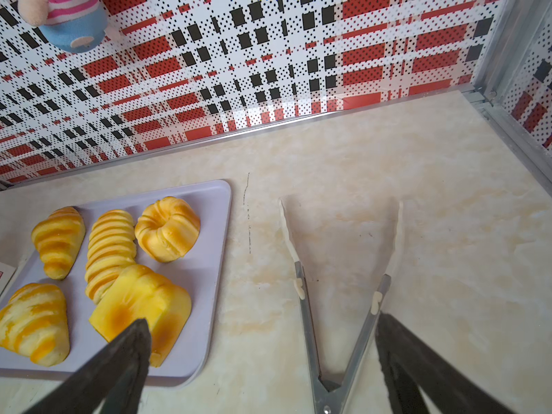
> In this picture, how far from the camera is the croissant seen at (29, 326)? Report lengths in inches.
11.8 inches
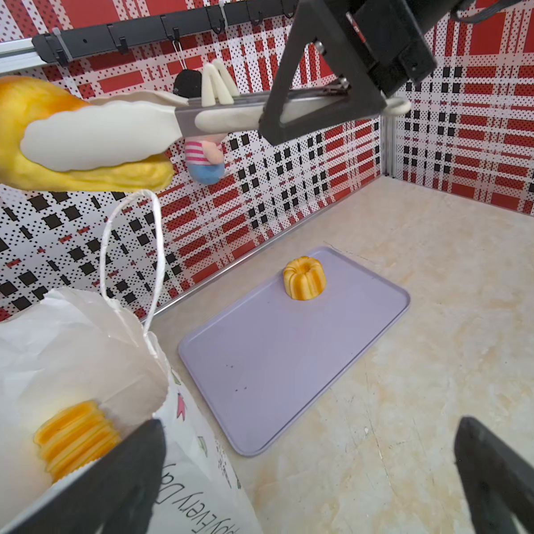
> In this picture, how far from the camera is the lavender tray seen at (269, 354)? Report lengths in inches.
20.4 inches
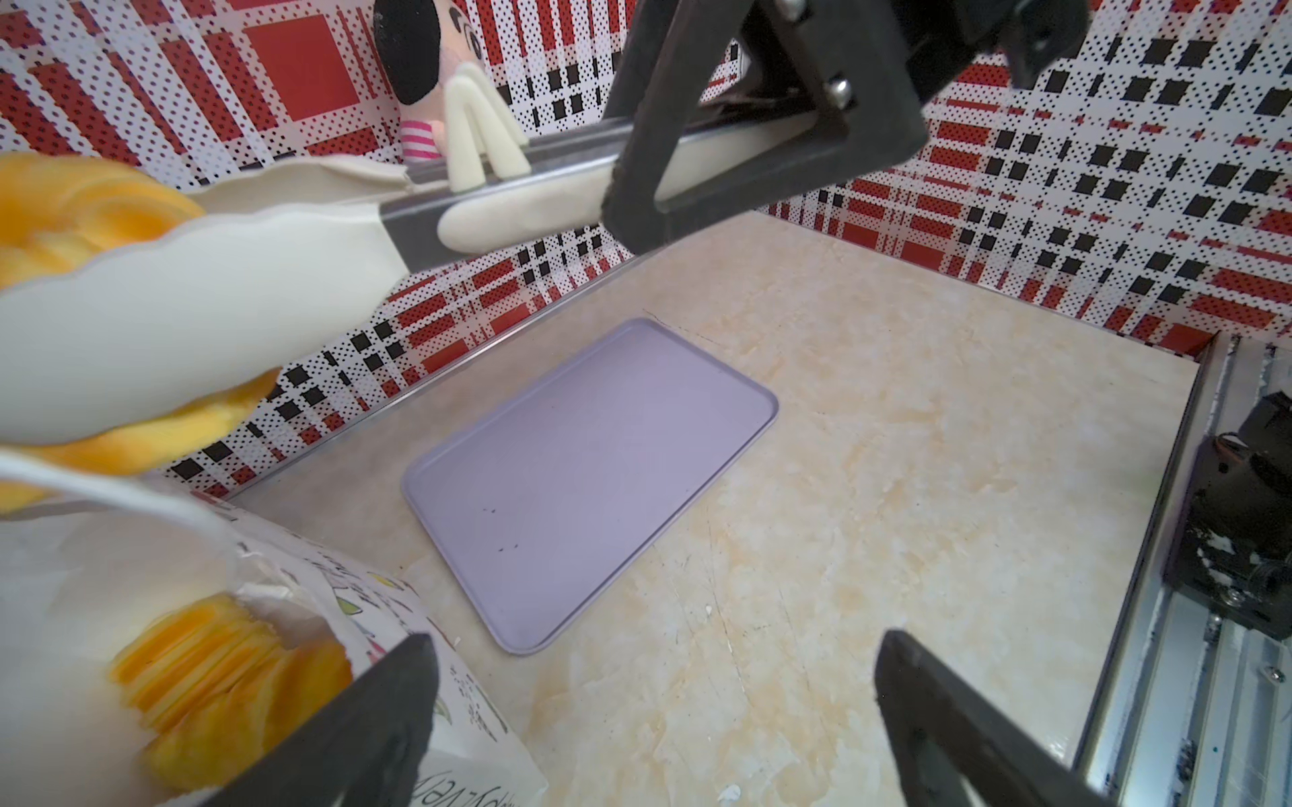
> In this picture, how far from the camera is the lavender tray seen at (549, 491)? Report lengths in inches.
19.1 inches
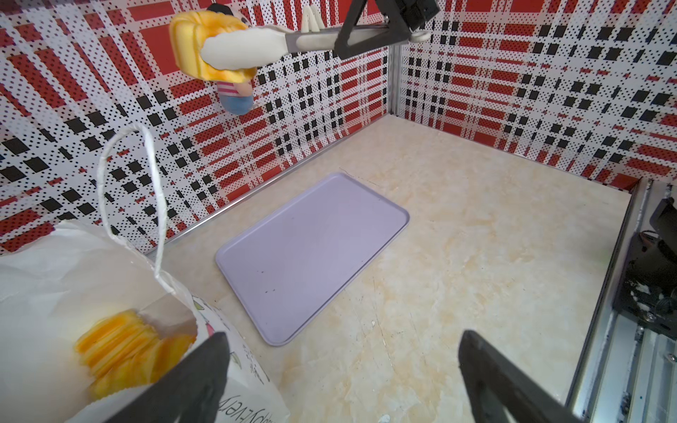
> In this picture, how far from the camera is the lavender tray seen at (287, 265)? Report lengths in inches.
19.2 inches
